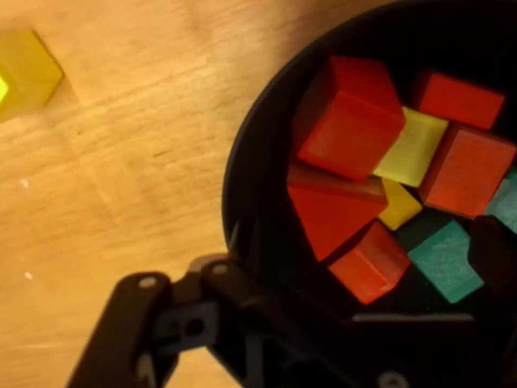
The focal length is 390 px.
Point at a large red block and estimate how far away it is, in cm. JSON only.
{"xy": [349, 120], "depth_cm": 15.3}
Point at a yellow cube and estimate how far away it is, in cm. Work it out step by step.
Pixel: (7, 74)
Edges: (5, 30), (7, 119)
Apparent size = sqrt((7 - 5)^2 + (119 - 30)^2) = 89 px
Real size: about 4.1 cm
Distance = focal length * real size / apparent size = 390 * 4.1 / 89 = 18.0 cm
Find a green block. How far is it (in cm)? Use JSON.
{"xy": [438, 256], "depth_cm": 19.5}
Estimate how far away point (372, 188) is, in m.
0.175
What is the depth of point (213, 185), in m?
0.232
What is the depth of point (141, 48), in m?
0.204
